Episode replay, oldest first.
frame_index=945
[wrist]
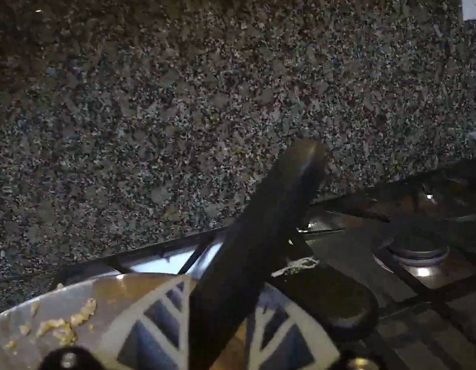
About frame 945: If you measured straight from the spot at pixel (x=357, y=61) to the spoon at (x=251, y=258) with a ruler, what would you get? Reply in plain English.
They're about 20.1 inches apart.
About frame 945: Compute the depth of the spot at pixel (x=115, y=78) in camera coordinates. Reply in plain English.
18.7 inches from the camera.
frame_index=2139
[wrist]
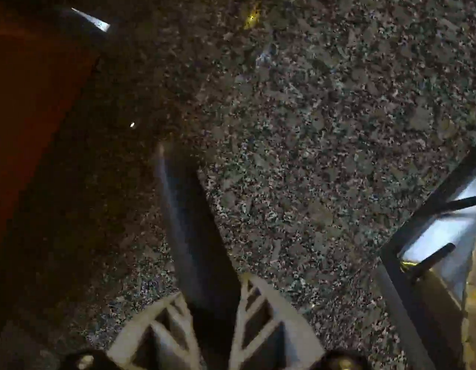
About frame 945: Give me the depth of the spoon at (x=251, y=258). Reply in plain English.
Approximately 4.2 inches.
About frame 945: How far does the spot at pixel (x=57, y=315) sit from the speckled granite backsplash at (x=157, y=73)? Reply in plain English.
It comes to 14.2 inches.
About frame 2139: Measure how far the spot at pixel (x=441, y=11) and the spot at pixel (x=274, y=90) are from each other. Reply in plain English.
I get 8.7 inches.
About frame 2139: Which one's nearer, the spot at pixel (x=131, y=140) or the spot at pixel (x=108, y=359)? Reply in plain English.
I'd say the spot at pixel (x=108, y=359).
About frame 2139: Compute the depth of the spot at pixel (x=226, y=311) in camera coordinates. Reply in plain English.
Roughly 4.2 inches from the viewpoint.
